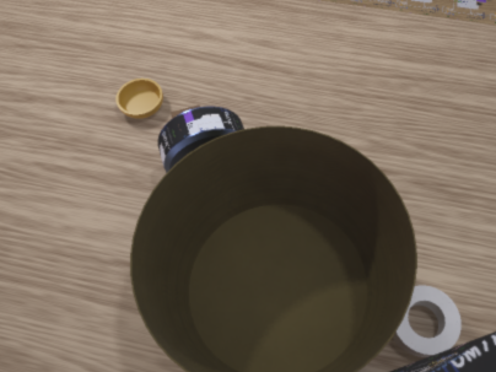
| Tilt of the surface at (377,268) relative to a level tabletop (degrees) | 76 |
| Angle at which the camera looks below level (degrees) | 61 |
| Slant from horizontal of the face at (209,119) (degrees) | 16 |
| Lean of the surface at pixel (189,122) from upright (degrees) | 82 |
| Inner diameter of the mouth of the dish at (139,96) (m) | 0.05 |
